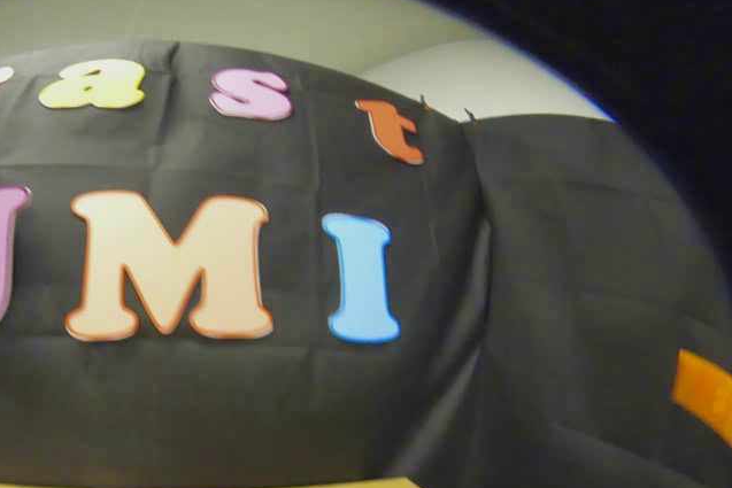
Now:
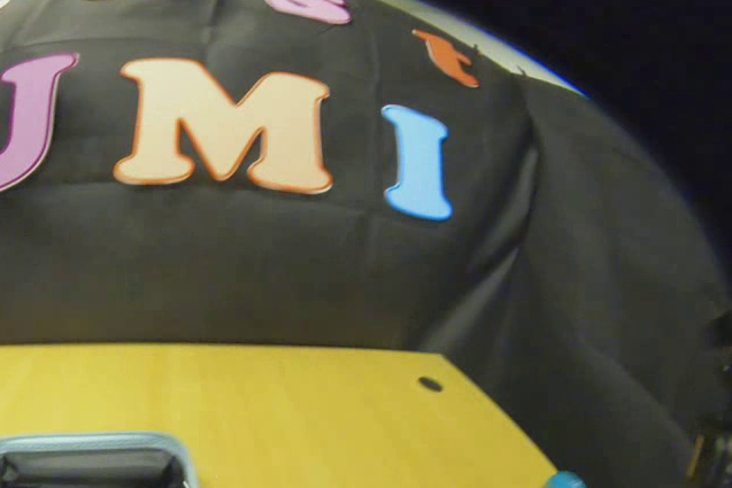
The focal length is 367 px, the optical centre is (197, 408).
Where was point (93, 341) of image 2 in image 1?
[59, 483]
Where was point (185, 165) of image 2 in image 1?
[130, 319]
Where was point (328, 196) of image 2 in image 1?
[270, 338]
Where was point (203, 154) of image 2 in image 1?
[146, 305]
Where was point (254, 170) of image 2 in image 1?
[195, 318]
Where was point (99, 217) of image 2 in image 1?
[56, 371]
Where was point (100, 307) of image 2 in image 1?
[63, 453]
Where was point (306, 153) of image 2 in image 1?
[245, 292]
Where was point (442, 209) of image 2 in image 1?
[390, 328]
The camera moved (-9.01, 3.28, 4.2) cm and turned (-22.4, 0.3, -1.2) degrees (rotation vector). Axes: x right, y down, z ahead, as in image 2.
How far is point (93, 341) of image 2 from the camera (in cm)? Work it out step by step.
Same point in image 1: (59, 483)
Lens distortion: too large to triangulate
Depth by eye ≈ 66.5 cm
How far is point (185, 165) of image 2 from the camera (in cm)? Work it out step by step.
Same point in image 1: (130, 319)
Lens distortion: too large to triangulate
Depth by eye ≈ 44.8 cm
